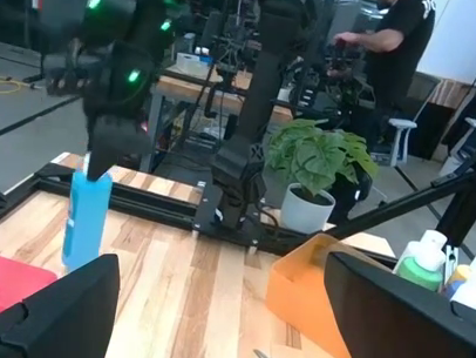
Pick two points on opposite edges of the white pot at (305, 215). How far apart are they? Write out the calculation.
True size ≈ 8.9 cm
Edges: (284, 203), (329, 216)
Size in pixels = sqrt((329 - 284)^2 + (216 - 203)^2) = 47 px
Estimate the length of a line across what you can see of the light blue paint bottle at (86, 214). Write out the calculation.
True size ≈ 4.8 cm
Edges: (69, 212), (106, 217)
Size in pixels = sqrt((106 - 69)^2 + (217 - 212)^2) = 37 px
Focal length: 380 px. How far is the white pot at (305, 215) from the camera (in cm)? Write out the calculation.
Distance from the camera = focal length * true size / size in pixels = 380 * 8.9 / 47 = 72.0 cm
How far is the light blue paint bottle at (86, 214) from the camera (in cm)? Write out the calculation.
Distance from the camera = focal length * true size / size in pixels = 380 * 4.8 / 37 = 49.3 cm
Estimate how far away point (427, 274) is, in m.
0.50
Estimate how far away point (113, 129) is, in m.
0.37
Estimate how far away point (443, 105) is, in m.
3.53
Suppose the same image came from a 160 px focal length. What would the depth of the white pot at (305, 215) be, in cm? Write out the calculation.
Distance from the camera = focal length * true size / size in pixels = 160 * 8.9 / 47 = 30.3 cm
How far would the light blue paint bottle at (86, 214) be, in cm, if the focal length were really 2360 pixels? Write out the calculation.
Distance from the camera = focal length * true size / size in pixels = 2360 * 4.8 / 37 = 306.2 cm
